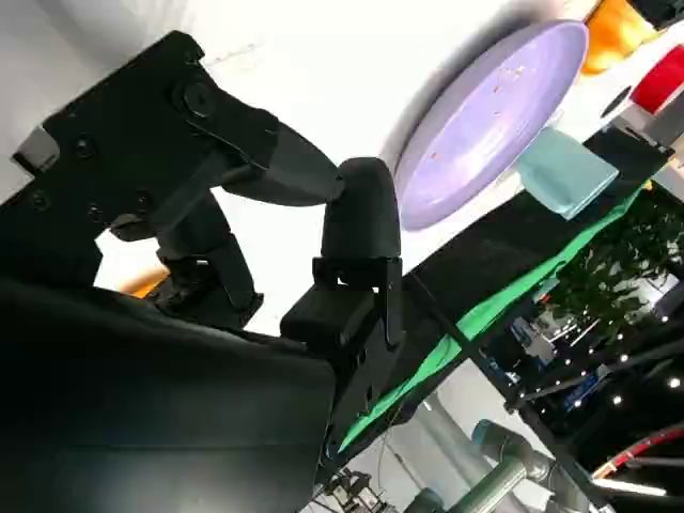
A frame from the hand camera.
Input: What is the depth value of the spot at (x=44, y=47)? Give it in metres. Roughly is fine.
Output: 0.12m.
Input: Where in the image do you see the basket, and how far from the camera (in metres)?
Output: No basket in view, so I can't say.
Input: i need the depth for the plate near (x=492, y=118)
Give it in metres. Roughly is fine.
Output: 0.36m.
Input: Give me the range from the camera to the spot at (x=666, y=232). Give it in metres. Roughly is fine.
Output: 3.68m.
